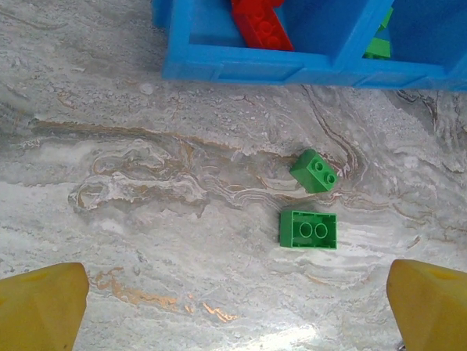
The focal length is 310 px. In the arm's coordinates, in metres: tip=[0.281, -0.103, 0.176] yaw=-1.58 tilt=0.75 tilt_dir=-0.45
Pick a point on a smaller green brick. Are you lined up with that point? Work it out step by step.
Smaller green brick: pixel (311, 171)
Where the gripper would land if lowered straight down: (160, 250)
Error right in the picture ≈ 0.125 m
Error up in the picture ≈ 0.067 m
Picture right, in the arm's axes = (cos(yaw), sin(yaw)) = (cos(-1.58), sin(-1.58)) = (-0.009, -1.000)
Picture up, in the arm's axes = (-sin(yaw), cos(yaw)) = (1.000, -0.009)
Move = error right × picture right + error up × picture up = 0.125 × (-0.009, -1.000) + 0.067 × (1.000, -0.009) = (0.066, -0.126) m
Goal = tip + move = (0.281, -0.103) + (0.066, -0.126) = (0.347, -0.229) m
Length of the move = √(0.066² + (-0.126)²) = 0.142 m
Lined up (within 0.02 m)? 0.142 ≥ 0.02, so no
